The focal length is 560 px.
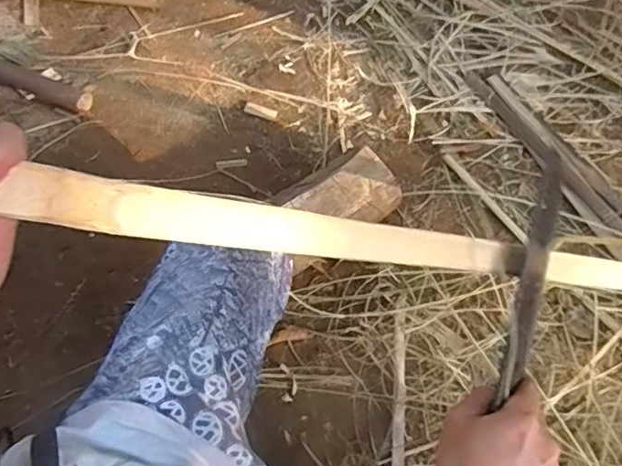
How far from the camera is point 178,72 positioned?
113.6 cm

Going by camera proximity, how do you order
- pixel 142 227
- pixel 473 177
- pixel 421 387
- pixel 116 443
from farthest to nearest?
pixel 473 177 → pixel 421 387 → pixel 116 443 → pixel 142 227

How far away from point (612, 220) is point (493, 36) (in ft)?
1.50

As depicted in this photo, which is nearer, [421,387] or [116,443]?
[116,443]

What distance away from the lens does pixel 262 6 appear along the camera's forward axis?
1233mm

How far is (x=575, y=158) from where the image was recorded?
1.09 metres

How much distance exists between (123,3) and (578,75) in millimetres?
985

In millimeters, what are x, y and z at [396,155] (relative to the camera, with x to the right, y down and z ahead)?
(162, -149, 1070)

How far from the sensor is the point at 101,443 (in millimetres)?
537

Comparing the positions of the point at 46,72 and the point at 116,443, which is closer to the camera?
the point at 116,443

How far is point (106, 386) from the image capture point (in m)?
0.59

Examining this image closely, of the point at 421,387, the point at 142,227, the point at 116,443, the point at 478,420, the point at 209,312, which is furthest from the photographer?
the point at 421,387

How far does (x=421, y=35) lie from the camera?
1.20 meters

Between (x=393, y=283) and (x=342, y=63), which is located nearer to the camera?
(x=393, y=283)

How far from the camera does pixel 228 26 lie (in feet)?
3.99

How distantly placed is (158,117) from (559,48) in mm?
853

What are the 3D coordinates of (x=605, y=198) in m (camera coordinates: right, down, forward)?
(0.540, -0.065, 1.050)

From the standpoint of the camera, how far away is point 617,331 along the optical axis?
93.1 centimetres

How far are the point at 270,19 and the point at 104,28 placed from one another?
360 mm

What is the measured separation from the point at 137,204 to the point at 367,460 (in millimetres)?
670

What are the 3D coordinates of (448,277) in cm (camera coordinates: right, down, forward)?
(23.1, 7.4, 96.1)

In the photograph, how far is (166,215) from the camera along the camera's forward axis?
29.5cm

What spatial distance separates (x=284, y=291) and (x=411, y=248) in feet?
1.17
